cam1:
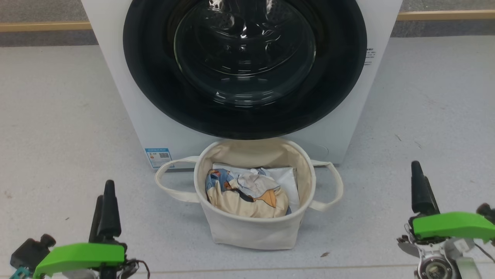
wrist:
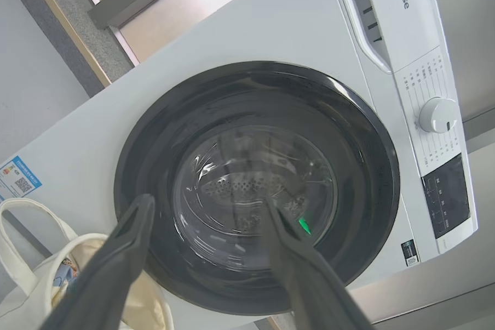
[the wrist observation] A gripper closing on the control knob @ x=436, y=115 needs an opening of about 57 millimeters.
